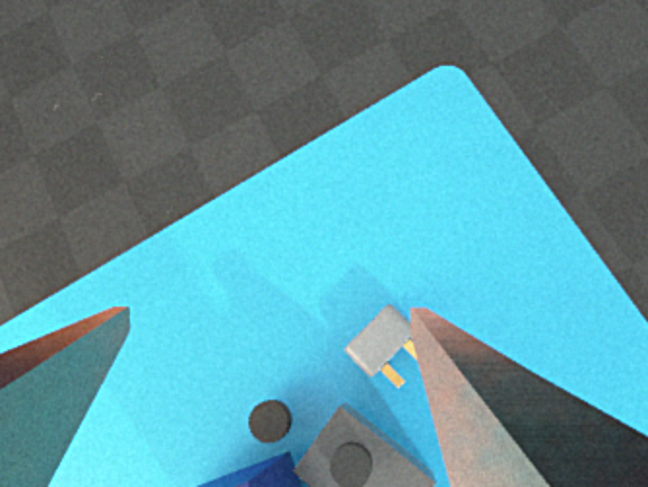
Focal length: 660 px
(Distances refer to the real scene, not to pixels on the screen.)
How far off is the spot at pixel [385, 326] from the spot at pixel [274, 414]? 93 mm
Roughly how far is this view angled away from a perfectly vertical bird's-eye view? 12 deg
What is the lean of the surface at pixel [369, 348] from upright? 90 deg
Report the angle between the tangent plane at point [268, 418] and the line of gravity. 90 deg
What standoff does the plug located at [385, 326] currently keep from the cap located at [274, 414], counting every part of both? 55 mm
